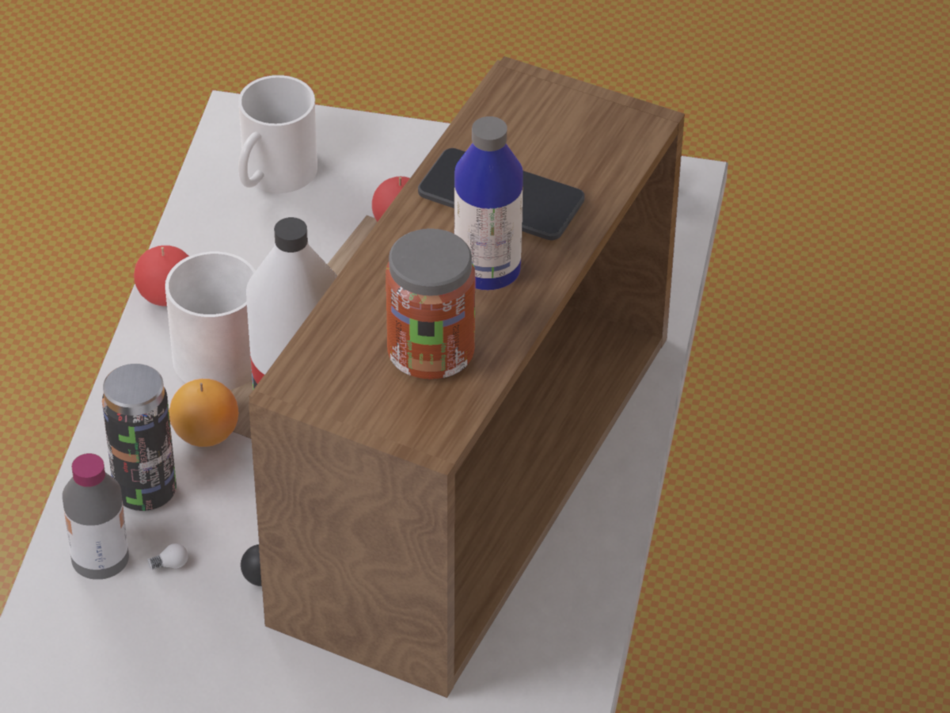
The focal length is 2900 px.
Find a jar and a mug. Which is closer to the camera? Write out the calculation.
Jar: pixel (139, 436), depth ≈ 270.7 cm
Mug: pixel (277, 135), depth ≈ 304.3 cm
Comparison: 270.7 < 304.3
Closer to the camera: jar
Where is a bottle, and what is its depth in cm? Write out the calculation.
Position in the image: (95, 520)
Edges: (65, 520), (124, 512)
Size in the image = √((124 − 65)² + (520 − 512)²) = 60 px
Real size ≈ 5.4 cm
Depth = focal length × real size / size in the image = 2900 × 5.4 / 60 = 261.0 cm
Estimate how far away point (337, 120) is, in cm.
318.4
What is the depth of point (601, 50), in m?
4.215
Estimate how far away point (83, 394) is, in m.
3.733
